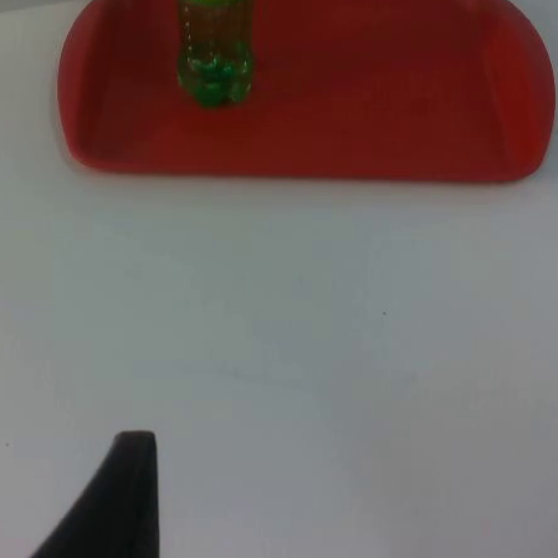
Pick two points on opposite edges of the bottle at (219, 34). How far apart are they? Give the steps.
Real span ~ 5.2 cm
Edges: (182, 34), (250, 34)
Span in pixels = 250 - 182 = 68 px
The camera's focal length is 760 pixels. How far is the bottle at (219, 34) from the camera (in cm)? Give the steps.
Depth = focal length * real span / span in pixels = 760 * 5.2 / 68 = 58.1 cm
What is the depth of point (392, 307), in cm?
49.2
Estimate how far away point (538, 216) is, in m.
0.54
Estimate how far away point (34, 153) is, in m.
0.60
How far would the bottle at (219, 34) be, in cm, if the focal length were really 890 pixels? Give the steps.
Depth = focal length * real span / span in pixels = 890 * 5.2 / 68 = 68.1 cm
